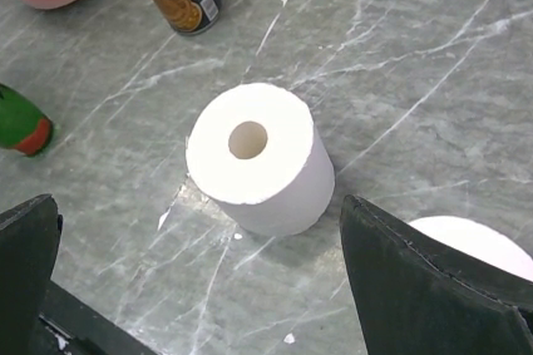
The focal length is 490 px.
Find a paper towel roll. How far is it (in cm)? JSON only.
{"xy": [256, 158], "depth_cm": 40.1}
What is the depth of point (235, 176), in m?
0.40
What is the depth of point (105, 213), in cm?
55.5
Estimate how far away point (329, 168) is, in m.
0.45
